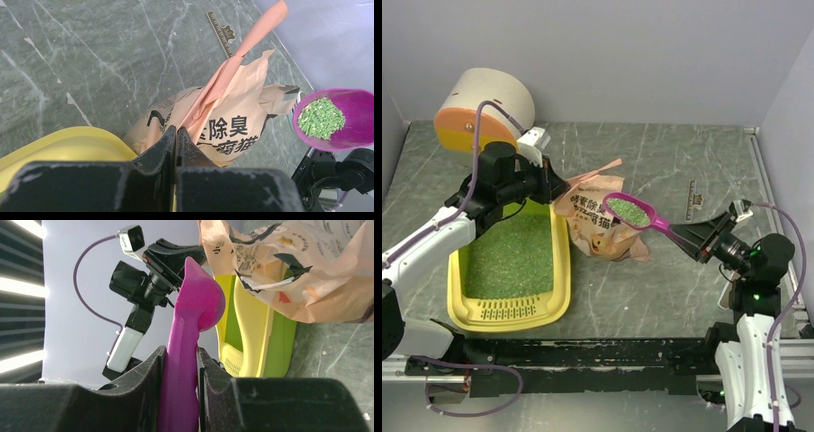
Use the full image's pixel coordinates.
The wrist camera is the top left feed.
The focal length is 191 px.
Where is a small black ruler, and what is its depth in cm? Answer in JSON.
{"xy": [219, 27], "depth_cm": 50.0}
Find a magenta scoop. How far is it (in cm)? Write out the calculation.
Pixel: (357, 115)
Edges: (332, 88), (332, 151)
Span in pixels = 151 - 88 = 63 px
Real span ≈ 6.2 cm
Depth = focal length × real span / span in pixels = 191 × 6.2 / 63 = 18.8 cm
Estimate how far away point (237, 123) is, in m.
0.203
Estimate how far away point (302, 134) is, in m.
0.170
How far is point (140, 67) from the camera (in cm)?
38.4
